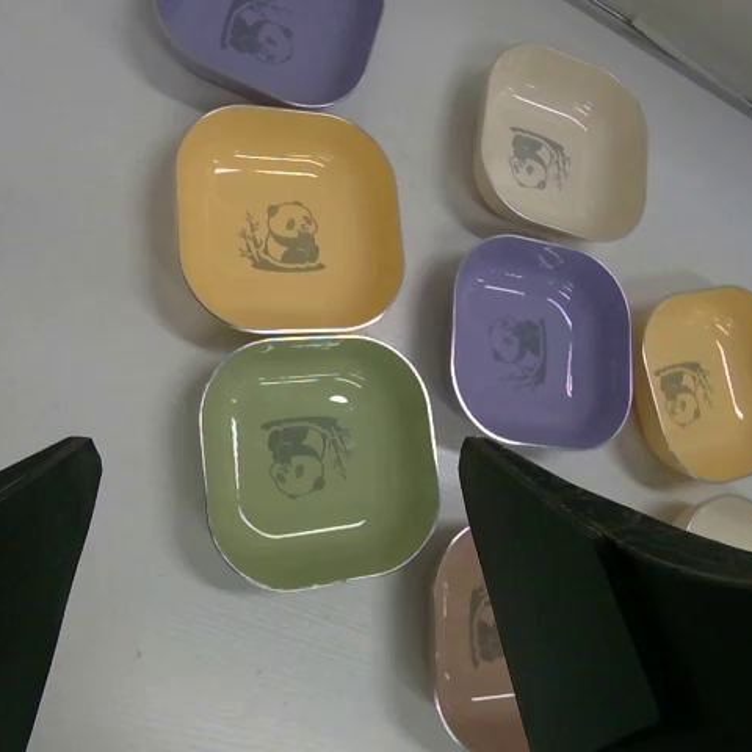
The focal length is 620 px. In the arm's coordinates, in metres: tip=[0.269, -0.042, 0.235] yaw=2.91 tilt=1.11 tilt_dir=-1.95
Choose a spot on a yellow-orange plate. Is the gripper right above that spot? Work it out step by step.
Yellow-orange plate: at (290, 246)
Spot straight below the gripper: (181, 483)
Gap right in the picture ≈ 0.065 m
Gap up in the picture ≈ 0.153 m
Picture right, in the arm's axes = (cos(yaw), sin(yaw)) = (cos(2.91), sin(2.91)) = (-0.973, 0.230)
Picture up, in the arm's axes = (-sin(yaw), cos(yaw)) = (-0.230, -0.973)
Move = gap right * picture right + gap up * picture up = 0.065 * (-0.973, 0.230) + 0.153 * (-0.230, -0.973) = (-0.098, -0.134) m
Target = tip + move = (0.269, -0.042) + (-0.098, -0.134) = (0.171, -0.176) m
Distance to move = sqrt((-0.098)^2 + (-0.134)^2) = 0.166 m
Lined up (within 0.02 m)? 0.166 >= 0.02, so no
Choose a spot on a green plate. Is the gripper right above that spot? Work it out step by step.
Green plate: at (315, 423)
Spot straight below the gripper: (181, 483)
Gap right in the picture ≈ 0.082 m
Gap up in the picture ≈ 0.038 m
Picture right, in the arm's axes = (cos(yaw), sin(yaw)) = (cos(2.91), sin(2.91)) = (-0.973, 0.230)
Picture up, in the arm's axes = (-sin(yaw), cos(yaw)) = (-0.230, -0.973)
Move = gap right * picture right + gap up * picture up = 0.082 * (-0.973, 0.230) + 0.038 * (-0.230, -0.973) = (-0.089, -0.018) m
Target = tip + move = (0.269, -0.042) + (-0.089, -0.018) = (0.180, -0.060) m
Distance to move = sqrt((-0.089)^2 + (-0.018)^2) = 0.091 m
Lined up (within 0.02 m)? 0.091 >= 0.02, so no
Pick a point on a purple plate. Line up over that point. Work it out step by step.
Purple plate: at (541, 314)
Spot straight below the gripper: (181, 483)
Gap right in the picture ≈ 0.257 m
Gap up in the picture ≈ 0.124 m
Picture right, in the arm's axes = (cos(yaw), sin(yaw)) = (cos(2.91), sin(2.91)) = (-0.973, 0.230)
Picture up, in the arm's axes = (-sin(yaw), cos(yaw)) = (-0.230, -0.973)
Move = gap right * picture right + gap up * picture up = 0.257 * (-0.973, 0.230) + 0.124 * (-0.230, -0.973) = (-0.279, -0.062) m
Target = tip + move = (0.269, -0.042) + (-0.279, -0.062) = (-0.010, -0.104) m
Distance to move = sqrt((-0.279)^2 + (-0.062)^2) = 0.286 m
Lined up before moving (within 0.02 m)? 0.286 >= 0.02, so no
